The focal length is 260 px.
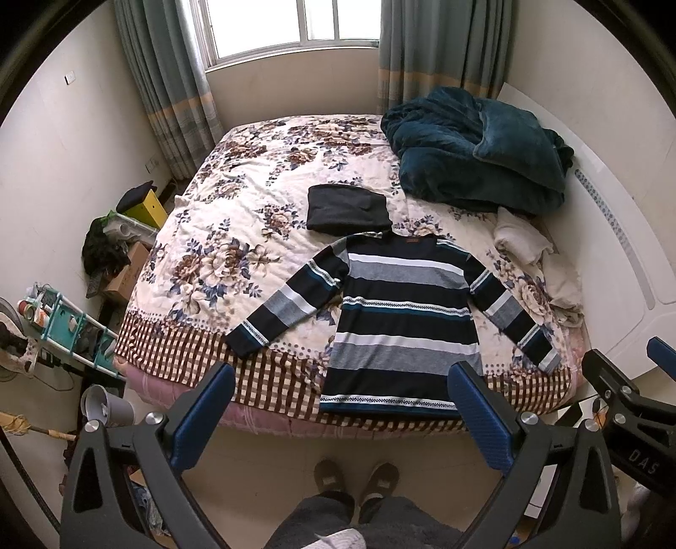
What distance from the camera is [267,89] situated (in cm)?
131.6

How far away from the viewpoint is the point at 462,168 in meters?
0.775

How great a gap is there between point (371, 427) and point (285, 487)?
62.3cm

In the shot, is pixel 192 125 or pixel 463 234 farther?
pixel 192 125

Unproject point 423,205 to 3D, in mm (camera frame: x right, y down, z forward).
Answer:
(310, -302, 900)

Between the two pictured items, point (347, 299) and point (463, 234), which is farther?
point (463, 234)

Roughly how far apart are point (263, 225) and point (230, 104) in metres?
1.315

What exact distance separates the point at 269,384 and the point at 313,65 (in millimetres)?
1753

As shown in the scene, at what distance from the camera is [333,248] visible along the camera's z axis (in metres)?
0.756

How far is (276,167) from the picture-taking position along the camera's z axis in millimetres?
1072

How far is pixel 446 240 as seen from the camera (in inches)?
31.76

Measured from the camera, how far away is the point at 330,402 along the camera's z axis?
0.522m

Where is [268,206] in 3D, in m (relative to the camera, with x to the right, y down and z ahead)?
(-0.276, -0.307, 0.928)

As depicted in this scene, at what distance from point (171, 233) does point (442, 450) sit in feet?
4.736

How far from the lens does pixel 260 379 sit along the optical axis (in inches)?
22.65

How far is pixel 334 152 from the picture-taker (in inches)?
43.81

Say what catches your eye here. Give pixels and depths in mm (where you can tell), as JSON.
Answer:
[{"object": "bed", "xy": [237, 203], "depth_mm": 953}, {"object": "cardboard box", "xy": [127, 275], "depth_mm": 1181}, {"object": "teal blanket", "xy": [478, 156], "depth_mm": 716}, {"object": "folded dark garment", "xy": [347, 209], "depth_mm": 852}, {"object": "grey cup", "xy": [106, 408]}, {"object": "teal rack", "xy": [72, 334]}]
